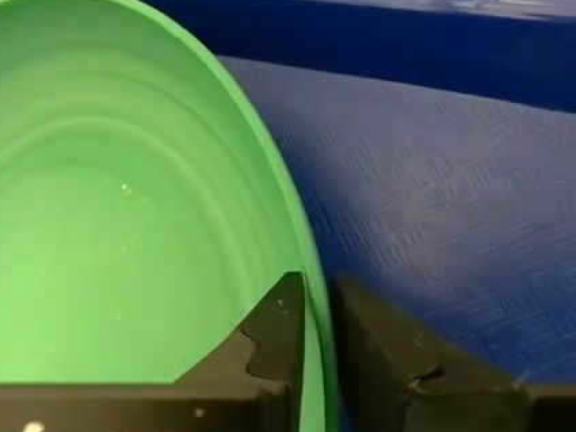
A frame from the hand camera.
pixel (483, 149) z distance from camera	123 mm
camera range to pixel (92, 329)	155 mm
pixel (328, 79) vs pixel (483, 260) nearer	pixel (483, 260)
pixel (277, 64) vs pixel (554, 35) nearer camera	pixel (554, 35)
pixel (489, 299) camera depth	117 mm
straight-line distance pixel (483, 149) to pixel (328, 79)	53 mm
